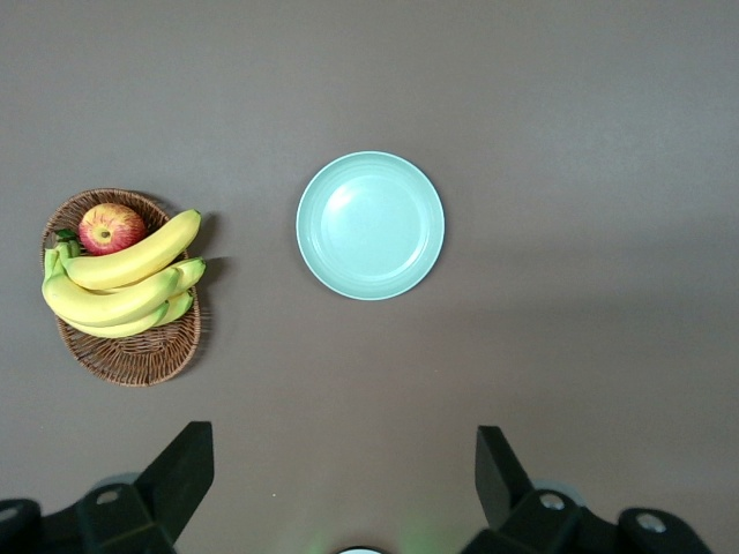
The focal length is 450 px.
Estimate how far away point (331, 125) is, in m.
0.602
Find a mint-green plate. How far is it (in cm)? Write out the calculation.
Location: (371, 214)
Endpoints: (370, 151), (370, 299)
Apparent size = 299 - 151 = 148 px
True size ≈ 19.9 cm
Distance from the camera = focal length · true size / apparent size = 450 · 19.9 / 148 = 60.5 cm
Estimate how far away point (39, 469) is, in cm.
69.5
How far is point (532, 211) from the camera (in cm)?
61.9
